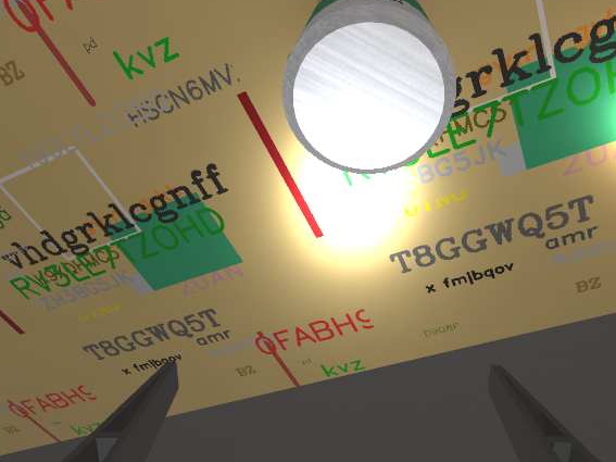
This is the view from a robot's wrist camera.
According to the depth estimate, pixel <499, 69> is 0.250 meters from the camera.
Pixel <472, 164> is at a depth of 0.286 meters.
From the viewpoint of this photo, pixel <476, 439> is 1.570 meters away.
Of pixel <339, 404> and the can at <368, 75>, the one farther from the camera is pixel <339, 404>.
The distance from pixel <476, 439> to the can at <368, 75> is 1.717 meters.
